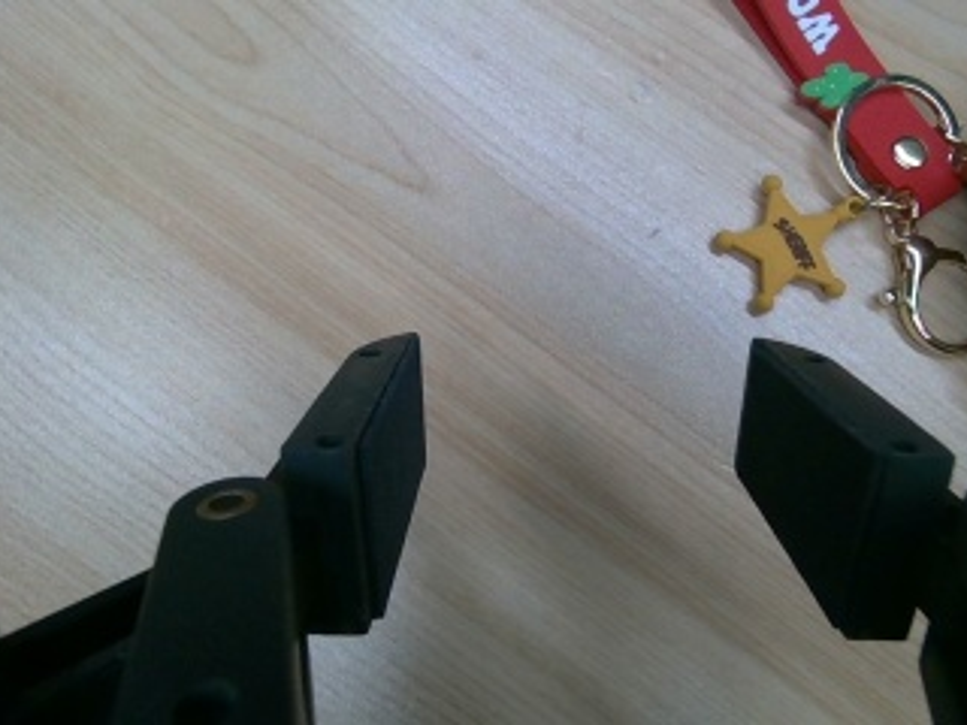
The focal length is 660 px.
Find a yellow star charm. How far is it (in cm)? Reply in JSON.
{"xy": [784, 243], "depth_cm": 14.2}
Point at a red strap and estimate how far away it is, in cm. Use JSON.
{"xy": [808, 31], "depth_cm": 14.6}
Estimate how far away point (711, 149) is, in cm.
14.8
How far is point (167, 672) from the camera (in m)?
0.048
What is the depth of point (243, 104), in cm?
14.3
